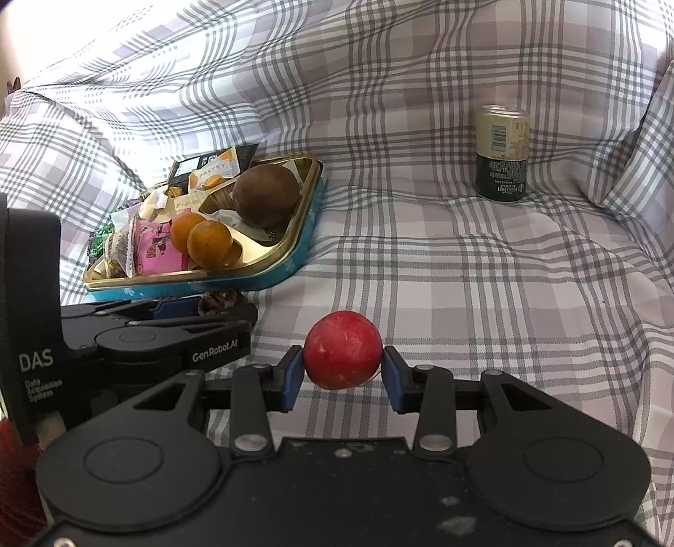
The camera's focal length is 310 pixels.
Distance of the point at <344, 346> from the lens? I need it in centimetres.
12.7 centimetres.
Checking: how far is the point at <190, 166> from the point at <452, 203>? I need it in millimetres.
348 millimetres.
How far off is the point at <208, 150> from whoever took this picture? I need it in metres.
0.388 metres.
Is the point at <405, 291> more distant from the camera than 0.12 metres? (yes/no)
Yes.
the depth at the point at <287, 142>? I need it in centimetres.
38.0 centimetres.
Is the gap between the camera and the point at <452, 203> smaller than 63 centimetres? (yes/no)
Yes.
